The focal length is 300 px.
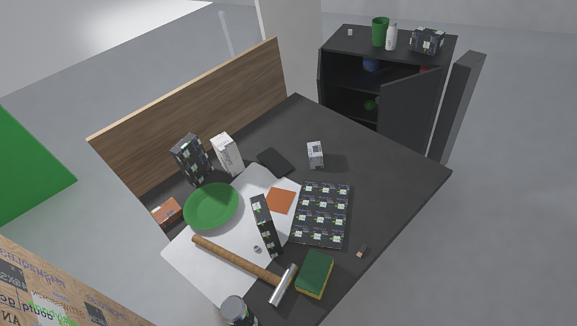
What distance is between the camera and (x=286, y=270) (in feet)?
2.539

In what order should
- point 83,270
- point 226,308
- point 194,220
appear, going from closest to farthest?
1. point 226,308
2. point 194,220
3. point 83,270

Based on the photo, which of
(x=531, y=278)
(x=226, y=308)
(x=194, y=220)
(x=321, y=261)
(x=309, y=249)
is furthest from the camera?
(x=531, y=278)

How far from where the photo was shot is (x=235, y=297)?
0.637 meters

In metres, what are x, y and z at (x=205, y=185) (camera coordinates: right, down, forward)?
(-0.280, 0.077, 1.016)

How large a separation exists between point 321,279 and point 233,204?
1.208 feet

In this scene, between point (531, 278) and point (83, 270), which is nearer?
point (531, 278)

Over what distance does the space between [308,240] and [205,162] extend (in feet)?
1.499

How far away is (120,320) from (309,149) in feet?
3.178

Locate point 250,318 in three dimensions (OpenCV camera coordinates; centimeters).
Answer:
(-8.4, 34.1, 65.9)

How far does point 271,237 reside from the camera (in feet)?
2.468

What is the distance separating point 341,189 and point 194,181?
1.631 ft

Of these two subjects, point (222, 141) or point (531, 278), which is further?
point (531, 278)

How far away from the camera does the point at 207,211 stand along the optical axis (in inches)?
37.88

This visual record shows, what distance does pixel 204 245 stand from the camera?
85.9cm

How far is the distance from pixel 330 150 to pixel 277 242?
425 millimetres

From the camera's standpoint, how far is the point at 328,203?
0.910 metres

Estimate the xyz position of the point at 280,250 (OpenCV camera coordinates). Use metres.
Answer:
(-0.021, 0.239, 0.814)

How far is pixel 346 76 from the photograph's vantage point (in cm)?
161.4

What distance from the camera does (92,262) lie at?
1.964 meters

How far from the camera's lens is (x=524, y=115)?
2.285 m

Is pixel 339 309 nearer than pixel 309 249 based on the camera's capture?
No

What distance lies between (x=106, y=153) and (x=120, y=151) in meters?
0.041
